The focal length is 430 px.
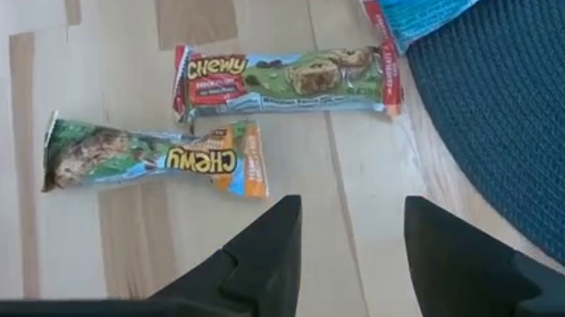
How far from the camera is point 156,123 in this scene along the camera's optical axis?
0.811 ft

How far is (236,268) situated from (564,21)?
258mm

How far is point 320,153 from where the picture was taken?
237 millimetres

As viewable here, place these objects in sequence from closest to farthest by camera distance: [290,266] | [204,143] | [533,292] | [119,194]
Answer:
1. [533,292]
2. [290,266]
3. [204,143]
4. [119,194]

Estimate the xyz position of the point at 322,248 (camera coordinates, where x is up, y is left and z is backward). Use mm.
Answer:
(-48, -22, -231)

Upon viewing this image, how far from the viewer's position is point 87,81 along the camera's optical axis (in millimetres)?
254

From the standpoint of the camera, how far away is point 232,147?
0.219 metres

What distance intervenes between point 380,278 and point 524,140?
0.110 m

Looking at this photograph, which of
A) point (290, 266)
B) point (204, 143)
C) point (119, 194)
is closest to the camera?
point (290, 266)

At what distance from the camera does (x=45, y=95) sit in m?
0.254

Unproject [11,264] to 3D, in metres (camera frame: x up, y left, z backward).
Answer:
(-0.057, 0.145, -0.243)

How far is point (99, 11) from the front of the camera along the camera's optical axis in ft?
0.850

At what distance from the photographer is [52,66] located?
0.257 m

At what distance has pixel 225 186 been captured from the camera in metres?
0.219

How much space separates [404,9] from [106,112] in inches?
6.86

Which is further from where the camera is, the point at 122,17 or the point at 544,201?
the point at 122,17

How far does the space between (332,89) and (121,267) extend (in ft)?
0.482

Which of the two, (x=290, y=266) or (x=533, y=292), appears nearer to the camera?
(x=533, y=292)

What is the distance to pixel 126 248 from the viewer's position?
0.785 feet

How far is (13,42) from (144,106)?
0.090 meters

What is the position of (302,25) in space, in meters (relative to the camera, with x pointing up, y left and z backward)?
(0.078, -0.012, -0.248)

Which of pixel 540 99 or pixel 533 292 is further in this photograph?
pixel 540 99

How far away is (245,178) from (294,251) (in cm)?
13.4
